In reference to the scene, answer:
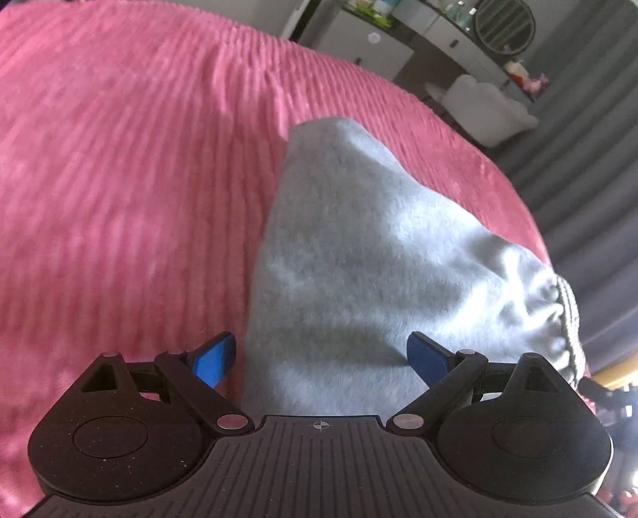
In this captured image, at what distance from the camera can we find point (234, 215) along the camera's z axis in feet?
0.720

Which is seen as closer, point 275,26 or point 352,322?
point 352,322

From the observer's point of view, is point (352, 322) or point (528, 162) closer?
point (352, 322)

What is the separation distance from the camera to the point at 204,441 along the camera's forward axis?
0.056 metres

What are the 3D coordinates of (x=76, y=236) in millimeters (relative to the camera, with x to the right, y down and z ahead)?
(-159, -22, 149)

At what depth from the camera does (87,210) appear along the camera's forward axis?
0.159 m

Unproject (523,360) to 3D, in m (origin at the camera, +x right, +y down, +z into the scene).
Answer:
(0.069, 0.030, 0.081)

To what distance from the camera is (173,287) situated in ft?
0.566

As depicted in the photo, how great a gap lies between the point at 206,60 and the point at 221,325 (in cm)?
31.8

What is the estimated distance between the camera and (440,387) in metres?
0.076

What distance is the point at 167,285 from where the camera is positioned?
17.1 centimetres

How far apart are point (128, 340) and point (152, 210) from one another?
9.3cm

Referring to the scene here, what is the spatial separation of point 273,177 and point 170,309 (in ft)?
0.479

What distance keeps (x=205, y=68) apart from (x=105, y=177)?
19.6 centimetres

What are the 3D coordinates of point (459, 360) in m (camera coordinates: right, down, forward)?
(0.052, 0.033, 0.099)

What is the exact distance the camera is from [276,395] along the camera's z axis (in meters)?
0.135

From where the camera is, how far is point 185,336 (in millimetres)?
162

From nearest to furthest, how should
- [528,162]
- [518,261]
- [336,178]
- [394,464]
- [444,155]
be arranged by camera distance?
[394,464]
[336,178]
[518,261]
[444,155]
[528,162]

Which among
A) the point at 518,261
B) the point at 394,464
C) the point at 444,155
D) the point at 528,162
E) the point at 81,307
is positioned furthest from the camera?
the point at 528,162

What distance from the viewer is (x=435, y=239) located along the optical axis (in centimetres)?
19.8

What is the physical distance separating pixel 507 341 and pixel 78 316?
30.6 centimetres

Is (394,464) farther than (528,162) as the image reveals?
No

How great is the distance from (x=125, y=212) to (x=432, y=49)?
1.996 metres
